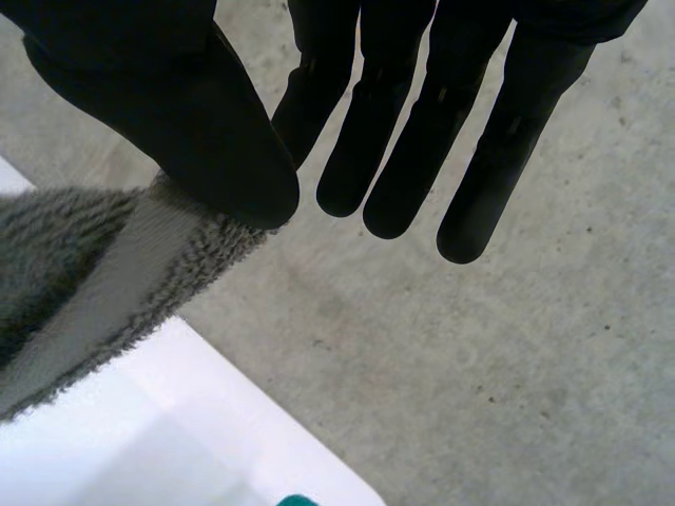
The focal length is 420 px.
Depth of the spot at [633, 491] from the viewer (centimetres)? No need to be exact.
about 56 cm
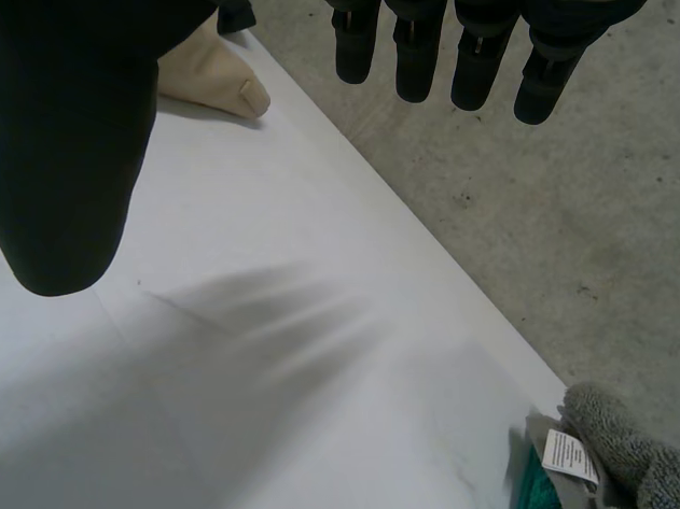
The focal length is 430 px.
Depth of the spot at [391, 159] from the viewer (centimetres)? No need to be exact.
about 69 cm
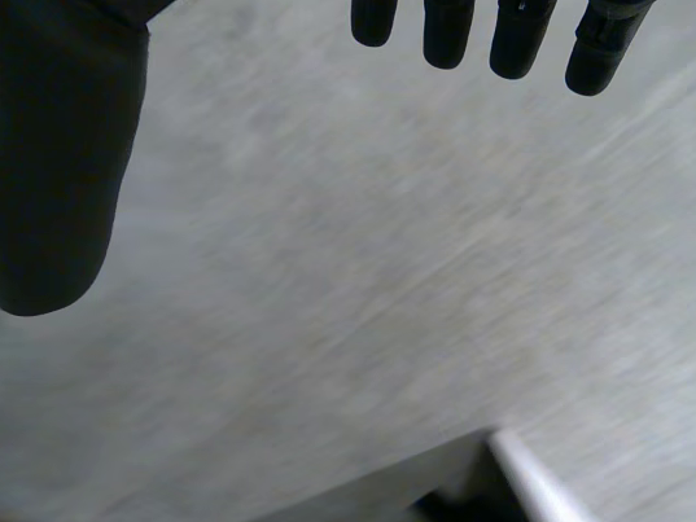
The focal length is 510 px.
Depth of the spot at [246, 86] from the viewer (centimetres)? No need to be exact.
about 63 cm
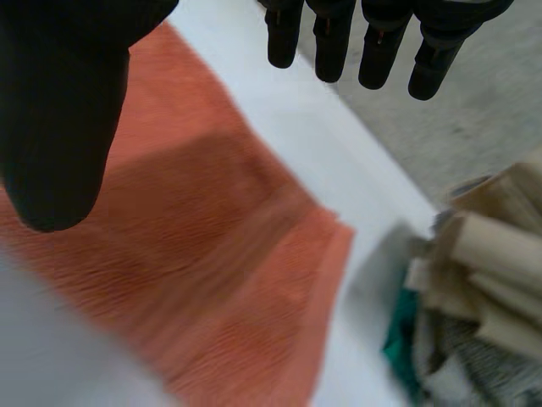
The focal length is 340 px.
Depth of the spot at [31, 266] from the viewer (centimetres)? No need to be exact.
about 13 cm
